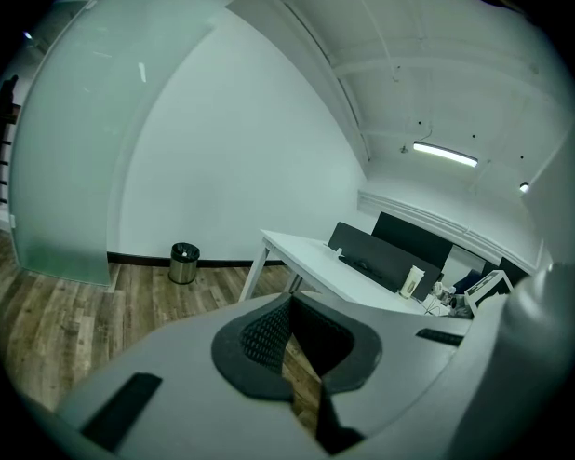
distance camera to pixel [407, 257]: 0.76 metres
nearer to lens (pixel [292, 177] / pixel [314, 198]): Pixel [292, 177]
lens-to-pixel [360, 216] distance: 3.59 metres
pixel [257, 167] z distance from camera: 1.33 metres
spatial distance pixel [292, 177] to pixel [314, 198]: 0.59 metres
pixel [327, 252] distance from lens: 1.02 metres
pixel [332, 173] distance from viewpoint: 2.24 metres
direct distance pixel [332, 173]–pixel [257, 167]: 1.45 metres
